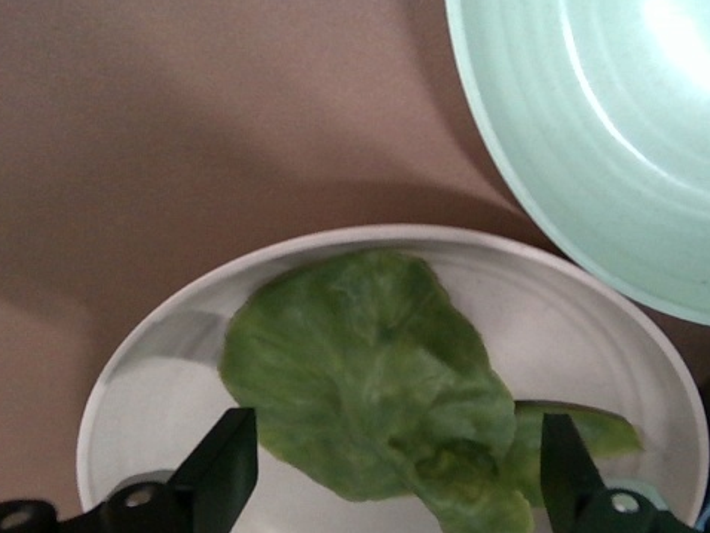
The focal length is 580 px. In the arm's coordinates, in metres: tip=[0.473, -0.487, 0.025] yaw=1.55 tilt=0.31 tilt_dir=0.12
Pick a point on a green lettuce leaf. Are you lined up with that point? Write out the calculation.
Green lettuce leaf: pixel (379, 388)
Going straight down, the gripper lands at: (399, 434)
Gap right in the picture ≈ -0.005 m
Gap up in the picture ≈ 0.013 m
Picture right, in the arm's axes = (cos(yaw), sin(yaw)) = (cos(1.55), sin(1.55)) = (0.021, 1.000)
Picture up, in the arm's axes = (-sin(yaw), cos(yaw)) = (-1.000, 0.021)
Move = gap right × picture right + gap up × picture up = -0.005 × (0.021, 1.000) + 0.013 × (-1.000, 0.021) = (-0.013, -0.005) m
New position = tip + move = (0.473, -0.487) + (-0.013, -0.005) = (0.460, -0.492) m
Distance to move = √((-0.013)² + (-0.005)²) = 0.014 m
Lined up (within 0.02 m)? 0.014 < 0.02, so yes
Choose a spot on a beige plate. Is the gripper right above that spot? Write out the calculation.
Beige plate: pixel (608, 343)
Going straight down, the gripper lands at: (399, 434)
Gap right in the picture ≈ 0.068 m
Gap up in the picture ≈ 0.015 m
Picture right, in the arm's axes = (cos(yaw), sin(yaw)) = (cos(1.55), sin(1.55)) = (0.021, 1.000)
Picture up, in the arm's axes = (-sin(yaw), cos(yaw)) = (-1.000, 0.021)
Move = gap right × picture right + gap up × picture up = 0.068 × (0.021, 1.000) + 0.015 × (-1.000, 0.021) = (-0.014, 0.068) m
New position = tip + move = (0.473, -0.487) + (-0.014, 0.068) = (0.459, -0.419) m
Distance to move = √((-0.014)² + 0.068²) = 0.069 m
Lined up (within 0.02 m)? 0.069 ≥ 0.02, so no
